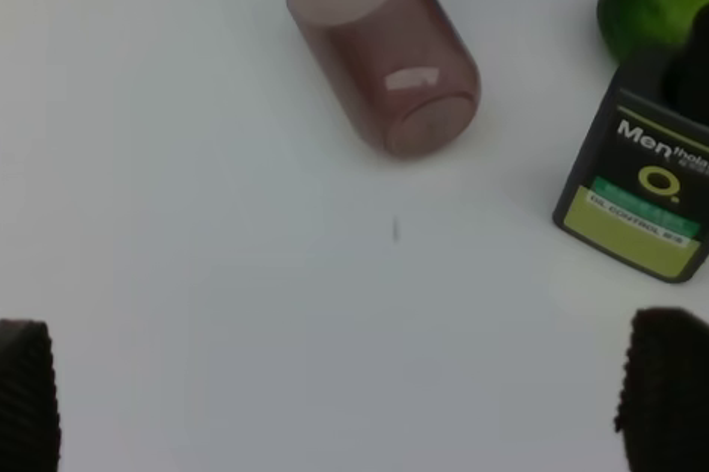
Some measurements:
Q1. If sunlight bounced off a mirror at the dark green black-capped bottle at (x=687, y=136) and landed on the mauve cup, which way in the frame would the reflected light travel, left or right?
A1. Left

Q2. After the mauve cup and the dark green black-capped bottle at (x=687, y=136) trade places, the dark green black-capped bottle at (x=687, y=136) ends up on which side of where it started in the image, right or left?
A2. Left

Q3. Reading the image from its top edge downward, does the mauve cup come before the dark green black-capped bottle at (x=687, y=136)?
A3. Yes

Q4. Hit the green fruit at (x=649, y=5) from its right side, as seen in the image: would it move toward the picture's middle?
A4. Yes

